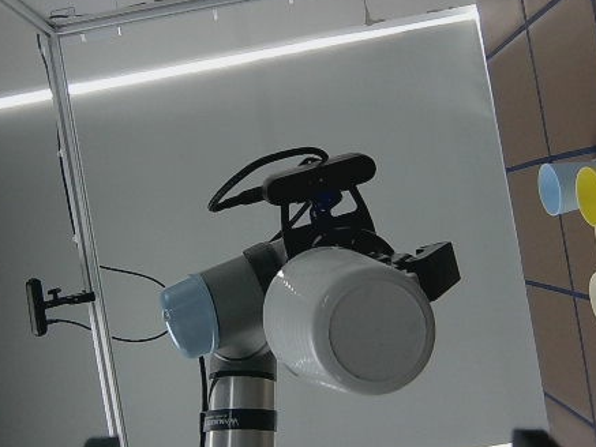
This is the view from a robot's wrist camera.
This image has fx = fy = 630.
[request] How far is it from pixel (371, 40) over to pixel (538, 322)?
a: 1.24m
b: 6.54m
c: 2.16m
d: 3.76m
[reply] a
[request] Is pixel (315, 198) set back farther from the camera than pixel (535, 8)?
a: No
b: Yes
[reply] a
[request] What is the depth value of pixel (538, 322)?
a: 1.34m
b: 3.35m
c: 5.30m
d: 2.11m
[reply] a
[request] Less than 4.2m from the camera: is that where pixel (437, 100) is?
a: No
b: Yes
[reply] b
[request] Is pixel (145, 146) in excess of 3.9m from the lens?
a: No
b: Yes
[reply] a
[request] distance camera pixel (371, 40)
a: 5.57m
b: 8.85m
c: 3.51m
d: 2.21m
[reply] d
